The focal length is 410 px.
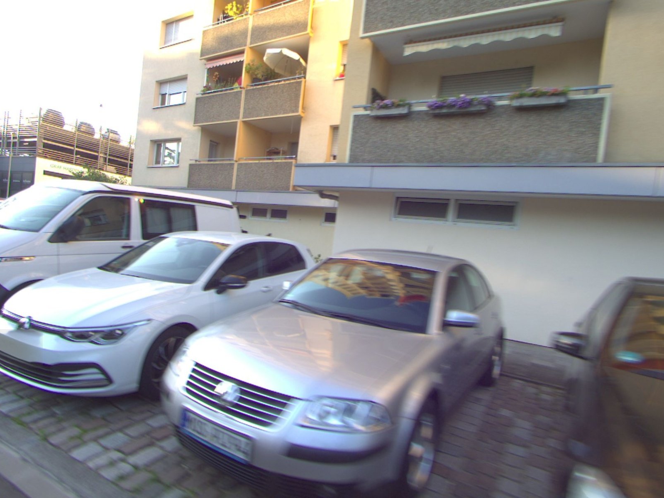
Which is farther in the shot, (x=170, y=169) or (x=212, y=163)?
(x=170, y=169)

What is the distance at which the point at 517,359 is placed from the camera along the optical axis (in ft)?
20.6

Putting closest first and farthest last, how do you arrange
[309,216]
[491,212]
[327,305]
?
[327,305]
[491,212]
[309,216]

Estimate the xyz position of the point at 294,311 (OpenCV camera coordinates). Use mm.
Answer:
(-315, 495, 3336)

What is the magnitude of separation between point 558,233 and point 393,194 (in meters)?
3.11

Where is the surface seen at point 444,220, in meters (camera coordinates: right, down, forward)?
(2.23, -0.55, 8.31)

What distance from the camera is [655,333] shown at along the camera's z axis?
10.9 feet

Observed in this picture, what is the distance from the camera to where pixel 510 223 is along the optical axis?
7712mm

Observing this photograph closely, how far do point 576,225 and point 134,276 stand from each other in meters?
6.96

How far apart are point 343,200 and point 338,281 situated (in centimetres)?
492

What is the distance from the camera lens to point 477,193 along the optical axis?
7.31 metres

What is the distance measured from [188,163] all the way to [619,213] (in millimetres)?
16045

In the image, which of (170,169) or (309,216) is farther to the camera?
(170,169)

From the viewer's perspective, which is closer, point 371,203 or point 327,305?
point 327,305

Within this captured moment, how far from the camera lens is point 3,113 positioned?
119 ft

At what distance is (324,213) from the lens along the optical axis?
14321mm

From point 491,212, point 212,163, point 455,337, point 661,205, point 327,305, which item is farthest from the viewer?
point 212,163

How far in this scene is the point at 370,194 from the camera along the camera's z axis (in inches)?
356

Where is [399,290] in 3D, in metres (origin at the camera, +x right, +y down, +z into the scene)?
(0.84, 0.51, 5.19)

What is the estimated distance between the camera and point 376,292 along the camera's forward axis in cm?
448

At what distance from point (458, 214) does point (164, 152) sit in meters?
16.0

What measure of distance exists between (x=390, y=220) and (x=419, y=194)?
798mm

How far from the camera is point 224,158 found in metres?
19.0
